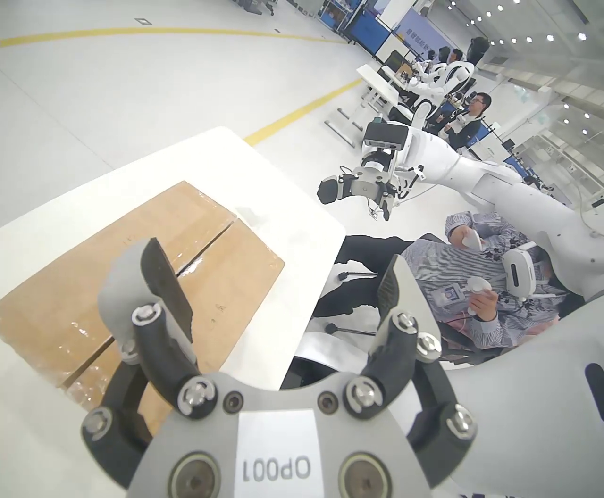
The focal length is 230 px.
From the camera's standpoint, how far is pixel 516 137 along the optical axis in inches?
201.15

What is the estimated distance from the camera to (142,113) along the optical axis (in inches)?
57.33

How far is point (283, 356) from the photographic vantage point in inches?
19.48

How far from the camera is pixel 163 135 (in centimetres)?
146.0

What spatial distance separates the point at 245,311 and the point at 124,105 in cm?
178.9

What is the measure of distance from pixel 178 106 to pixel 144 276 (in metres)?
2.05

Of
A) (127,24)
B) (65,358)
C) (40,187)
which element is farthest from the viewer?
(127,24)

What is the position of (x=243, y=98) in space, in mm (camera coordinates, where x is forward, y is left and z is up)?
(2192, 431, 1452)

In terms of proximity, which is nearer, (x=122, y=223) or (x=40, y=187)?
(x=122, y=223)

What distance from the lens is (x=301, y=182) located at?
2005 millimetres

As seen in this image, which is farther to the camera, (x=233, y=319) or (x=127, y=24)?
(x=127, y=24)

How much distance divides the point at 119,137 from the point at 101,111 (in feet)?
0.78

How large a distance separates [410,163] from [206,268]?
48.3 centimetres

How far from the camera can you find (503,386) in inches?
13.18

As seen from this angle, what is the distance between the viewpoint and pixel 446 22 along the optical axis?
17.260 feet

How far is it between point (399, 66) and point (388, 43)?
1.66 meters

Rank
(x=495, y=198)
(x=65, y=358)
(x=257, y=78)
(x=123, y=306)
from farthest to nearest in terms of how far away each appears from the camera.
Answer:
(x=257, y=78) > (x=495, y=198) > (x=65, y=358) > (x=123, y=306)

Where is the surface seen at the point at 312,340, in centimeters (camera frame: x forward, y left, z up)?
(88.6, -10.2, -37.8)

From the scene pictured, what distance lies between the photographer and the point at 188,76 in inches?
75.50

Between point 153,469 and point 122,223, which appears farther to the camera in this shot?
point 122,223

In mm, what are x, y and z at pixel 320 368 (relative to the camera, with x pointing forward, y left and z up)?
(836, -127, -463)

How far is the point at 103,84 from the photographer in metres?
1.40

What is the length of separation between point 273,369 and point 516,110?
8187mm
